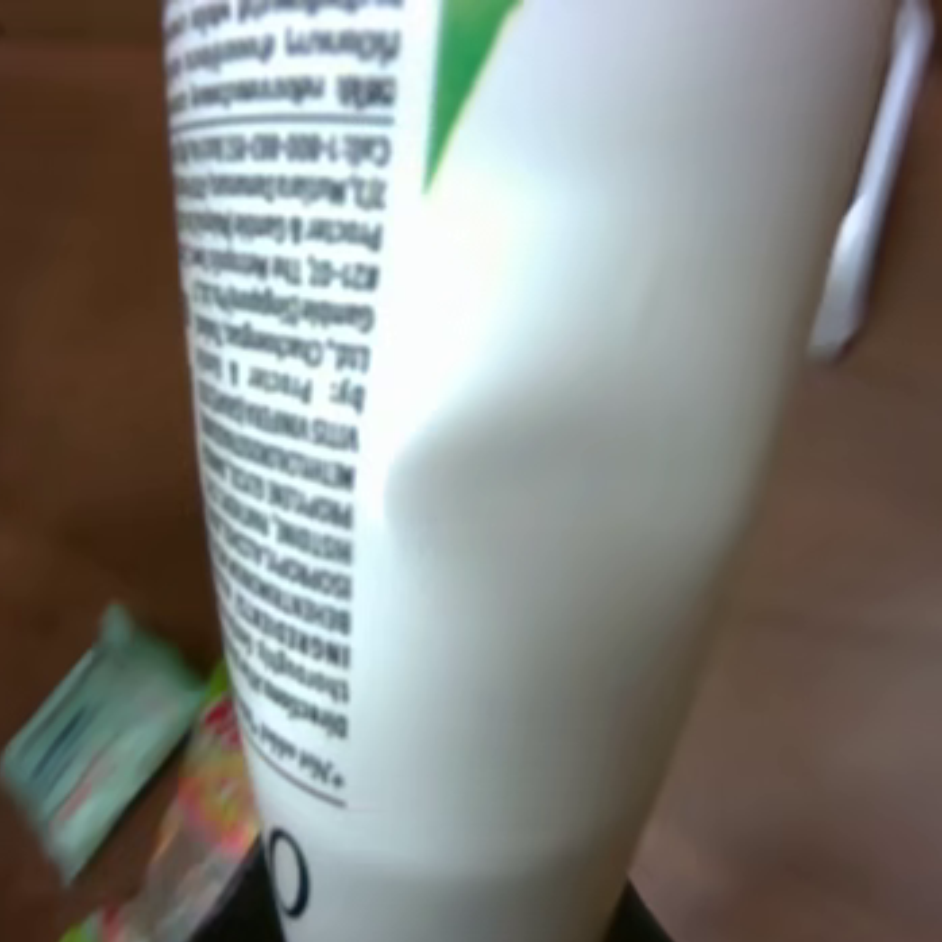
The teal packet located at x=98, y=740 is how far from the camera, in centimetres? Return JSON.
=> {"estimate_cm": 43.2}
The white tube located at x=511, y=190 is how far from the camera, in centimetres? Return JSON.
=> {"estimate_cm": 5.4}
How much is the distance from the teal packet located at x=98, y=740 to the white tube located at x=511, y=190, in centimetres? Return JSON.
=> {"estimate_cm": 43.9}
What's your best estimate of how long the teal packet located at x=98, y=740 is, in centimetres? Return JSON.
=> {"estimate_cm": 11.0}
